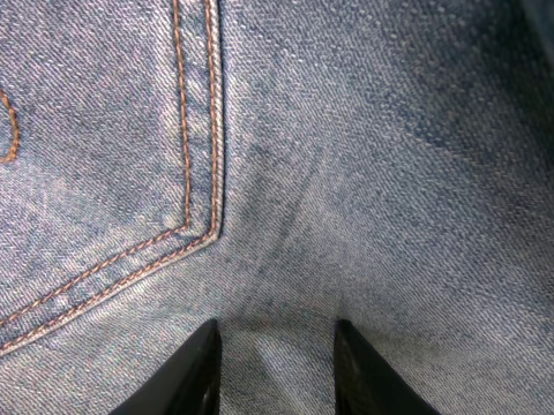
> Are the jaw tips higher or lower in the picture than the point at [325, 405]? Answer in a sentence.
The jaw tips are higher in the picture.
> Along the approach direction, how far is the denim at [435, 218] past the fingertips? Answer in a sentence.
In the pointing direction, the distance still to close between the jaws and the denim at [435, 218] is 1.5 centimeters.
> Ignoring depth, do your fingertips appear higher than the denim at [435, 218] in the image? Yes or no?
No.
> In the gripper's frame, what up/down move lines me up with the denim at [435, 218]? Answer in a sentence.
The up/down move of the end effector in its own frame that lines it up with the denim at [435, 218] is 2.8 centimeters up.
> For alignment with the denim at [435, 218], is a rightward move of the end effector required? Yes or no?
Yes
